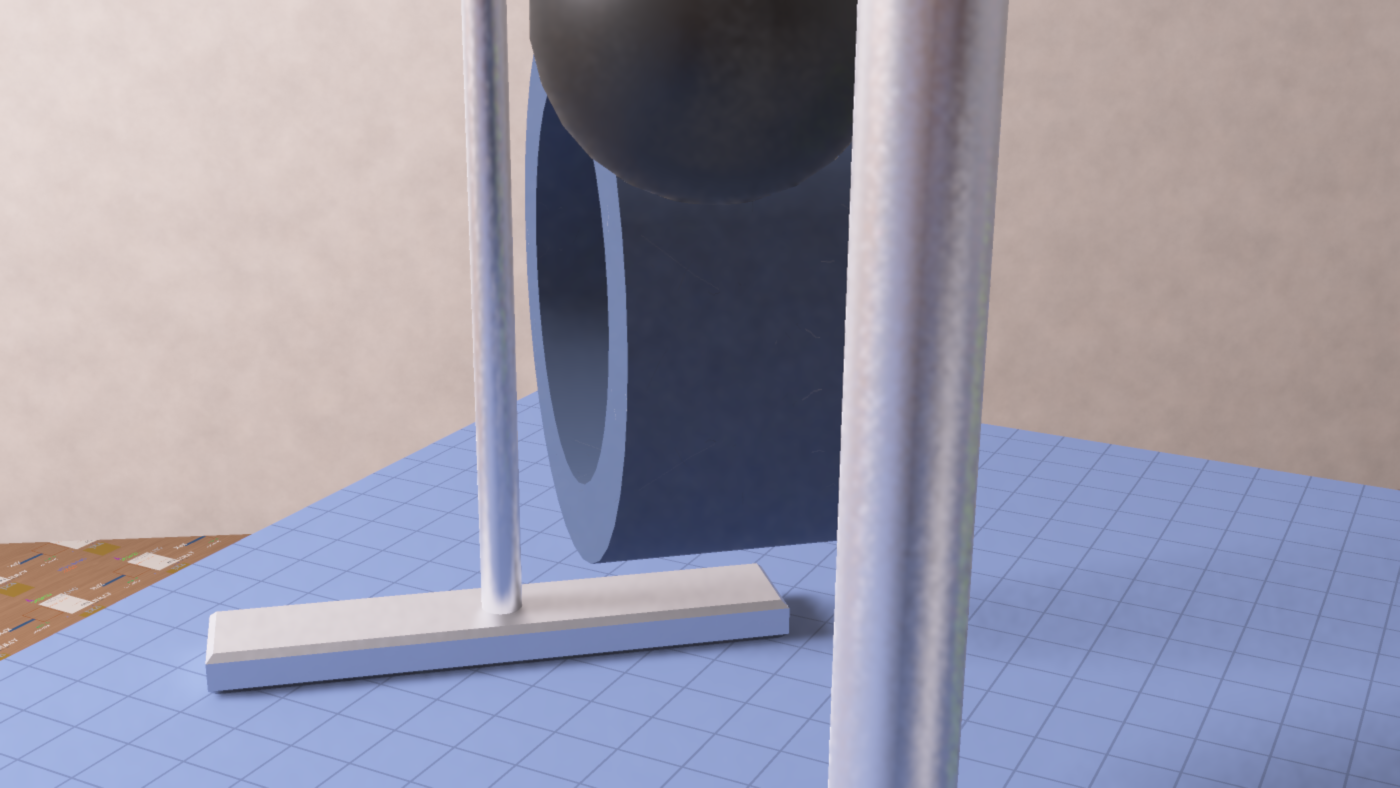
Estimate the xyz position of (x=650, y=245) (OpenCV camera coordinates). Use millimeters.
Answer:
(-8, -23, 260)

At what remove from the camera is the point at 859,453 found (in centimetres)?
13.3

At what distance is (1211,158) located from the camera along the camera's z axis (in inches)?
103.63

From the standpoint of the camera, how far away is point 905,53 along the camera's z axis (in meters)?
0.122

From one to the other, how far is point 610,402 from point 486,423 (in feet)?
0.565

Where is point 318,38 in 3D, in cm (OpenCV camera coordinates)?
(-55.4, -51.6, 240.6)

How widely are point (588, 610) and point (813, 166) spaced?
0.294 meters

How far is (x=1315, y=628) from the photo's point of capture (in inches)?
19.10

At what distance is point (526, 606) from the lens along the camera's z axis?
467 millimetres

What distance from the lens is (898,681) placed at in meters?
0.137

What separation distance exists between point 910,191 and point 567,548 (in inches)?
16.57

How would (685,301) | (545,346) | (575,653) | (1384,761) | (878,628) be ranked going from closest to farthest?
(878,628)
(685,301)
(545,346)
(1384,761)
(575,653)

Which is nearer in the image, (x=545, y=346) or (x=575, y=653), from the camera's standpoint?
(x=545, y=346)

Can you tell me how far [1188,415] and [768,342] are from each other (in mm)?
2626

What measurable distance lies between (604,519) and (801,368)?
0.155ft

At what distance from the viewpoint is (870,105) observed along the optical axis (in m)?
0.125

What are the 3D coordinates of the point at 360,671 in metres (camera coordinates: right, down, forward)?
(-0.092, 0.075, 0.447)

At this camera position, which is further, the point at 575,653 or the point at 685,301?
the point at 575,653

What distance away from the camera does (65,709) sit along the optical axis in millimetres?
432

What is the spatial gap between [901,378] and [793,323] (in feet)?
0.455

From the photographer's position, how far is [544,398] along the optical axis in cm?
34.9

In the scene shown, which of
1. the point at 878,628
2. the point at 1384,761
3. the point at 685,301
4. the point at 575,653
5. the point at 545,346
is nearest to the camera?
the point at 878,628
